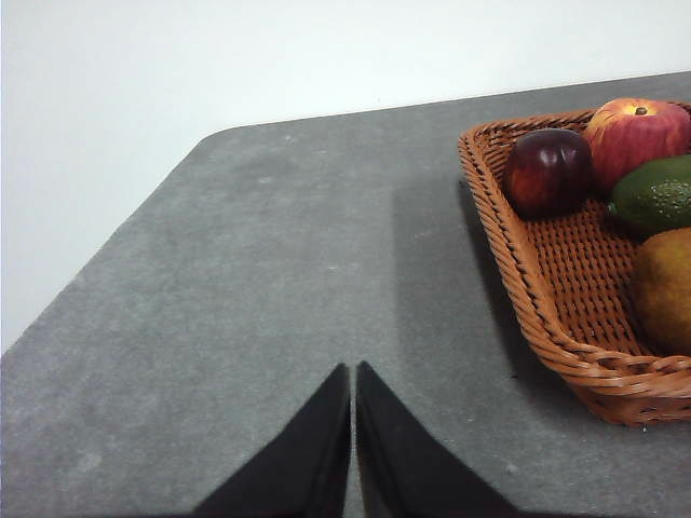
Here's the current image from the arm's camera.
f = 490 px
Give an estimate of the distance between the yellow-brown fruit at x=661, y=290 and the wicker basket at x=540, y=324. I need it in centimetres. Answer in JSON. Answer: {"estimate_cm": 7.6}
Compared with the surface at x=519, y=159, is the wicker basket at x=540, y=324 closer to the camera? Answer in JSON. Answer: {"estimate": true}
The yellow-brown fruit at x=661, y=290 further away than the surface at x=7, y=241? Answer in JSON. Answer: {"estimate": false}
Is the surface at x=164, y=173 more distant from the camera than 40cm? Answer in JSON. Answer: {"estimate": true}
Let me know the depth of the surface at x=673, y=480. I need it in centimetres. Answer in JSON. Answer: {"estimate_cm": 20.5}
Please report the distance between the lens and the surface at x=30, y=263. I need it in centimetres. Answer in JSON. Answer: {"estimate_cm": 83.6}
